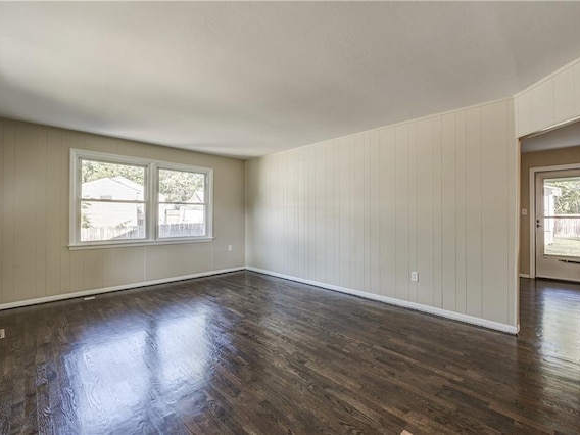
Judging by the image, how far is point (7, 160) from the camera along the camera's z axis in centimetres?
370

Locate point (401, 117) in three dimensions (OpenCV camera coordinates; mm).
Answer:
(1421, -1263, 3605)

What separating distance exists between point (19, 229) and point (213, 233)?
290 centimetres

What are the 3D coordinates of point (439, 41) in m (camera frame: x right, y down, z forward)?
(1.05, -1.24, 2.00)

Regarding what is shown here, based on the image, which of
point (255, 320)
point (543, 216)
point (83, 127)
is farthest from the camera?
point (543, 216)

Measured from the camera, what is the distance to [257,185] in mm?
6129

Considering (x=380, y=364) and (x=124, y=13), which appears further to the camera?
(x=380, y=364)

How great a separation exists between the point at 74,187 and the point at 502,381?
17.8 ft

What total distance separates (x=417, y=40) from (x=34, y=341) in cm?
424

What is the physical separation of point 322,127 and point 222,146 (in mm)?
2007

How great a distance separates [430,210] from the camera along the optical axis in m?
3.56

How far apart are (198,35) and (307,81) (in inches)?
41.1

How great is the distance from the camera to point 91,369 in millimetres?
2282

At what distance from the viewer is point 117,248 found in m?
4.59

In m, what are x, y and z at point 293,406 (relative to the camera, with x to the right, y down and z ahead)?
(0.02, 1.22, 1.83)

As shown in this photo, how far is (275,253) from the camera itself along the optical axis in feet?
18.8

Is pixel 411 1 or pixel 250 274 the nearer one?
pixel 411 1

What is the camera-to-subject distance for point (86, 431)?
162 cm

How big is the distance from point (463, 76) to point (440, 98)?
475mm

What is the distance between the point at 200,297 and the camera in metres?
4.23

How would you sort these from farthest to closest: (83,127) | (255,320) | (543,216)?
(543,216) > (83,127) > (255,320)

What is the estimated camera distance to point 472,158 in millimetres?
3216

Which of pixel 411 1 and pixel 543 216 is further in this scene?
pixel 543 216
